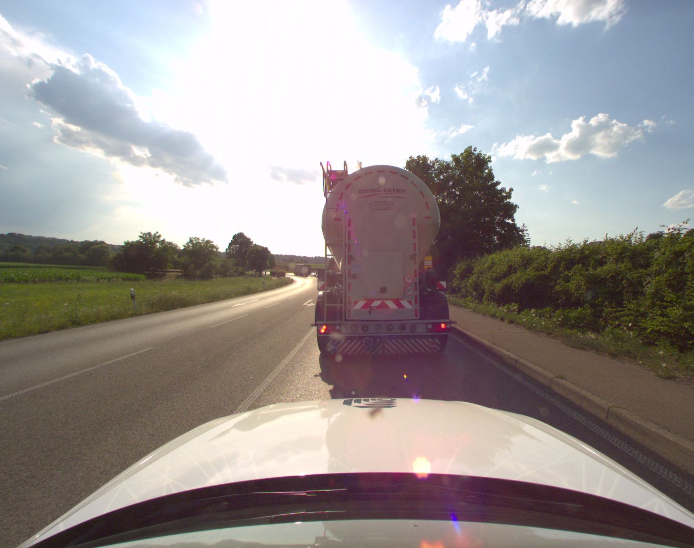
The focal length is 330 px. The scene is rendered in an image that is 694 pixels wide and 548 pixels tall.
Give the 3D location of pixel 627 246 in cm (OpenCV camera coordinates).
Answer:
(689, -68, 763)

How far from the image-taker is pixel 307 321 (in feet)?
37.3

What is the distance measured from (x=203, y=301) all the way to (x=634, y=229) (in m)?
19.5

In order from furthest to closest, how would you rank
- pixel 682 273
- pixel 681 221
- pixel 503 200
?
pixel 503 200, pixel 681 221, pixel 682 273

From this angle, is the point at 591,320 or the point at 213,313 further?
the point at 213,313

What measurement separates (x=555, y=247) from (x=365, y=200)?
300 inches

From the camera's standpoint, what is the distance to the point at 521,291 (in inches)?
410

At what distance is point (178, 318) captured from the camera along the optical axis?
39.7ft

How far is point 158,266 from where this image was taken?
72.1 m

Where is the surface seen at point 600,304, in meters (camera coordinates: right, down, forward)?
(5.86, 0.70, 7.23)

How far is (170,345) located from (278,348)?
2490 millimetres

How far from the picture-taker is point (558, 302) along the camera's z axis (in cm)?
875

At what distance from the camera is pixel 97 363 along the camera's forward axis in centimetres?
589

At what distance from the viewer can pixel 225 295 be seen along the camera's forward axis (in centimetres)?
2270

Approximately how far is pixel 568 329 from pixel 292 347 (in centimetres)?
635

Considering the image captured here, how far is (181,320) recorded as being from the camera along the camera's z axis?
11818mm

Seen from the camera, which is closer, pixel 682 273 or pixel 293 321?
pixel 682 273

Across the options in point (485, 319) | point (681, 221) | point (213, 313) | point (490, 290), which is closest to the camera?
point (681, 221)

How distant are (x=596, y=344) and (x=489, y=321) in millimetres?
4019

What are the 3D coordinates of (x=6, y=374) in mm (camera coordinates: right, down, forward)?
(-5306, 1556, 5427)

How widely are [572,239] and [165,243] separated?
82.7 m

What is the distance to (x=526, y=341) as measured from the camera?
6.62m
